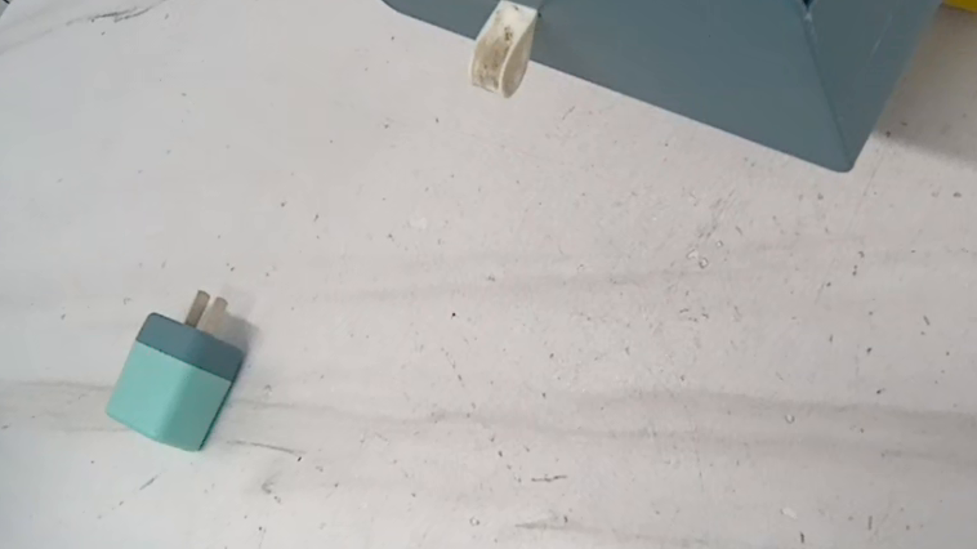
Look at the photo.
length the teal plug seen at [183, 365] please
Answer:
~6.6 cm
